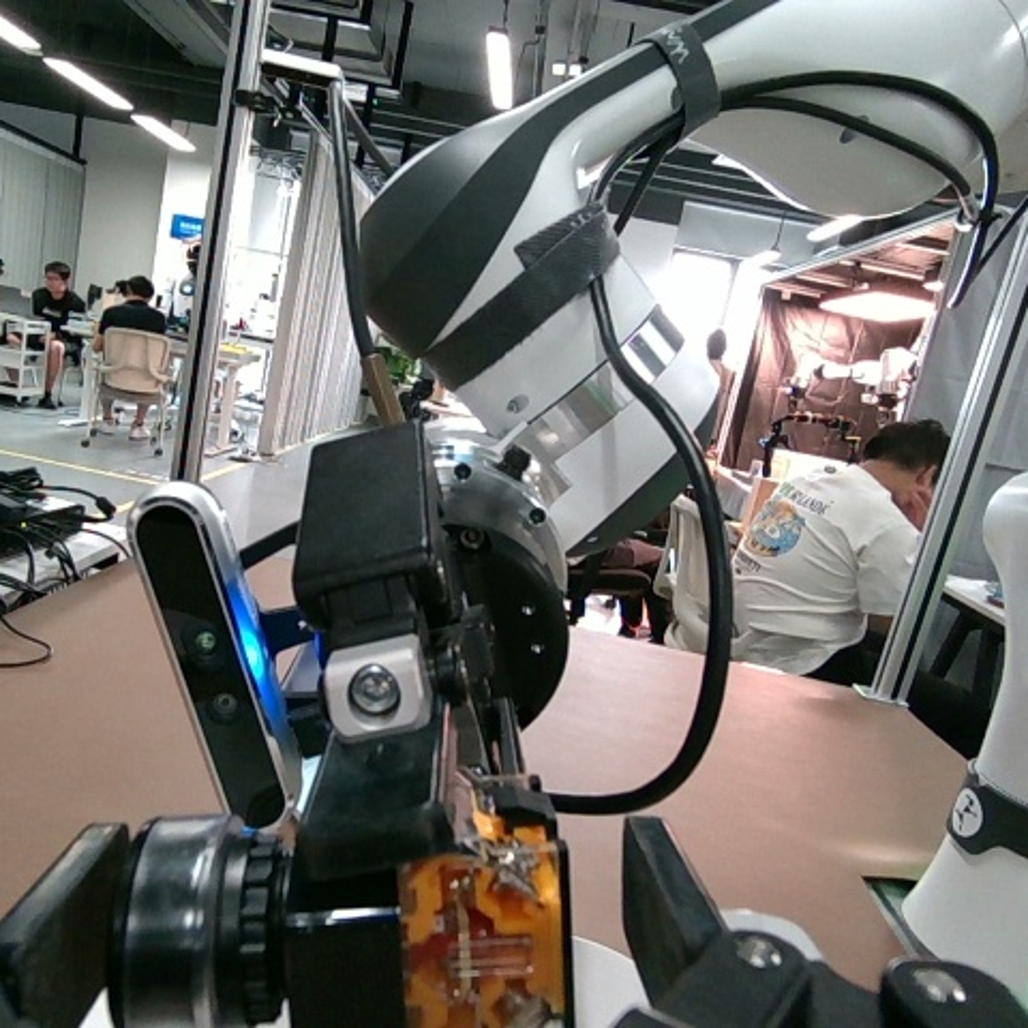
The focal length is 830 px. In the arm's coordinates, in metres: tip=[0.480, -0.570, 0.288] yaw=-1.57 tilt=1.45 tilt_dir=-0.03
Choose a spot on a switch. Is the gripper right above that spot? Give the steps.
Switch: pixel (480, 921)
Spot straight below the gripper: (383, 837)
Offset right in the image ≈ 0.018 m
Offset up in the image ≈ -0.023 m
Image right, in the arm's axes = (cos(yaw), sin(yaw)) = (cos(-1.57), sin(-1.57)) = (0.001, -1.000)
Image up, in the arm's axes = (-sin(yaw), cos(yaw)) = (1.000, 0.001)
Move = offset right * image right + offset up * image up = 0.018 * (0.001, -1.000) + (-0.023) * (1.000, 0.001) = (-0.023, -0.018) m
Target = tip + move = (0.480, -0.570) + (-0.023, -0.018) = (0.457, -0.588) m
Distance to move = sqrt((-0.023)^2 + (-0.018)^2) = 0.029 m
Lined up (within 0.02 m)? 0.029 >= 0.02, so no
